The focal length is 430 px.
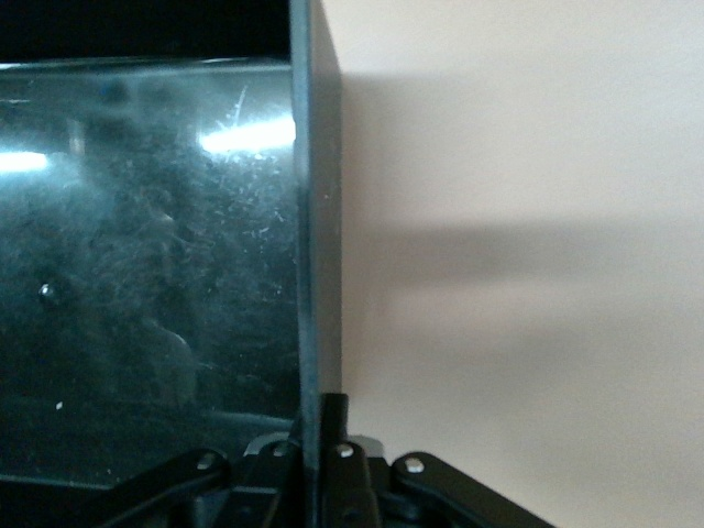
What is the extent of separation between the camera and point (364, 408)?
0.797 feet

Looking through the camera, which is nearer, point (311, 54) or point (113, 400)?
point (311, 54)

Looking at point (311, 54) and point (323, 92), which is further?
point (323, 92)

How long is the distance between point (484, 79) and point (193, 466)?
0.659 ft

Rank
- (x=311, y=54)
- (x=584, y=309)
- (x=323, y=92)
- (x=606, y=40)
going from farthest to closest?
(x=584, y=309), (x=606, y=40), (x=323, y=92), (x=311, y=54)

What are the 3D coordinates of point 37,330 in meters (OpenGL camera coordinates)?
(-0.175, -0.036, -0.232)

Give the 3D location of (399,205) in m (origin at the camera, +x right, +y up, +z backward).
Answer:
(0.023, 0.031, -0.219)

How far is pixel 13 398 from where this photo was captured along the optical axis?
9.51 inches

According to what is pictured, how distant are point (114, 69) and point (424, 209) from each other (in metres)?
0.166

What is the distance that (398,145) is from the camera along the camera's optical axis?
21.3cm

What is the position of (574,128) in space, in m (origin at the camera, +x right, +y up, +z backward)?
(0.108, 0.067, -0.207)

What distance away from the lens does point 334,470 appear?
0.359 ft

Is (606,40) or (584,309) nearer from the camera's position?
(606,40)

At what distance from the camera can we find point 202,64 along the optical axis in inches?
7.84

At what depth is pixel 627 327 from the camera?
0.739ft

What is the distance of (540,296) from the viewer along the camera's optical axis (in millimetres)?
224

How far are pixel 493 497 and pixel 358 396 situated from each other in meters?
0.148

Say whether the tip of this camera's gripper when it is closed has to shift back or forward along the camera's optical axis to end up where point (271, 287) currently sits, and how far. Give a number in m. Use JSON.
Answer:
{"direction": "forward", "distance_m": 0.053}

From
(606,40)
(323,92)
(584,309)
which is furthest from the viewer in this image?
(584,309)

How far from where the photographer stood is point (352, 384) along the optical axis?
24.0 cm

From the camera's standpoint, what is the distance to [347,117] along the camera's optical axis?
0.694 ft

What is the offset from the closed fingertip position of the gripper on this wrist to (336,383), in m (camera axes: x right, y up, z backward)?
(0.003, 0.011, -0.012)

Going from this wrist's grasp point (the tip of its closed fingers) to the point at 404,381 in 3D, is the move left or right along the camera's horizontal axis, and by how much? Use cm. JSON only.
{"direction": "right", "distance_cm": 3.8}

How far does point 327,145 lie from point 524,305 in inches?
5.82

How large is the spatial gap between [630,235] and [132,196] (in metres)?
0.254

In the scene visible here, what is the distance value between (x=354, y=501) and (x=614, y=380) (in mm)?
200

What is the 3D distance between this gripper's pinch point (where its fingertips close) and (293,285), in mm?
75
